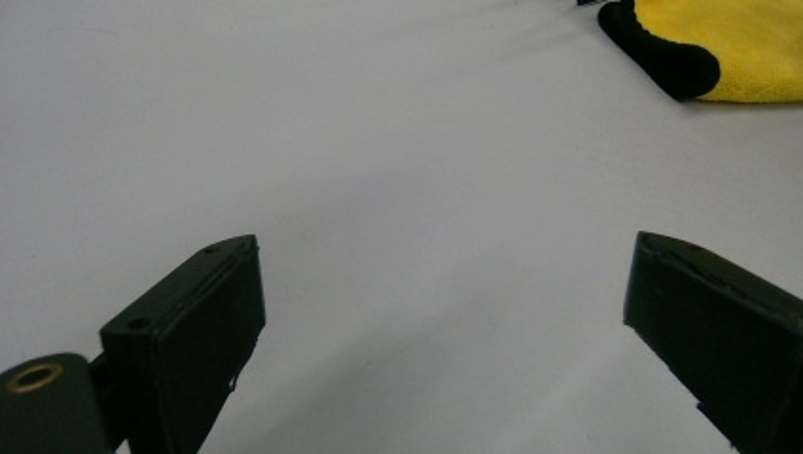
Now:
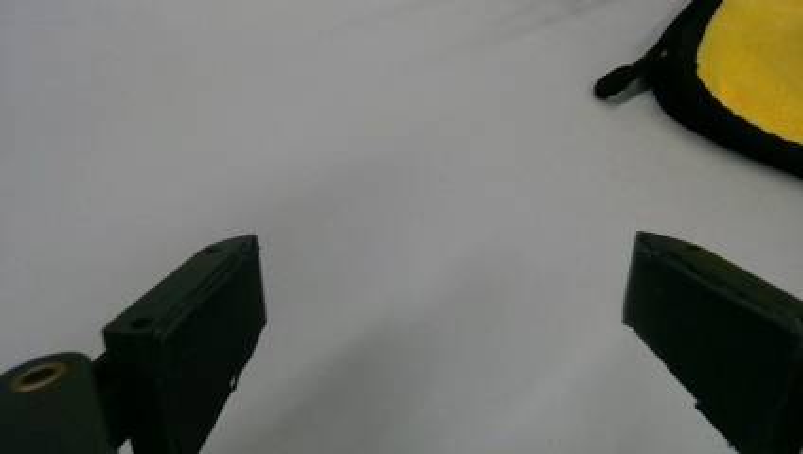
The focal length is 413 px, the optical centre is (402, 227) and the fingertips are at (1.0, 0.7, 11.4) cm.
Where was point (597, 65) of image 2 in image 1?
[616, 79]
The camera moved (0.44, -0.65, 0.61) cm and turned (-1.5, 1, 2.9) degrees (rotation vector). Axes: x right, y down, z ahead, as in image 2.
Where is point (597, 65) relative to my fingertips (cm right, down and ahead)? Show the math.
In image 1: (616, 79)
Lens distortion: small
Without the rotation = (616, 79) rotated by (1.5, -1, -2.9) degrees = (601, 58)
Shift in y = 58 - 65 = -7 px, too small to triangulate
Depth by eye ~ 25.9 cm
Right of the camera ~ 12.4 cm
Down from the camera ~ -10.3 cm
From the fingertips = (right, down, depth) - fingertips = (12.4, -10.3, 25.9) - (1.0, 0.7, 11.4) = (11.4, -11.0, 14.5) cm
Is that point where the fingertips would close? no
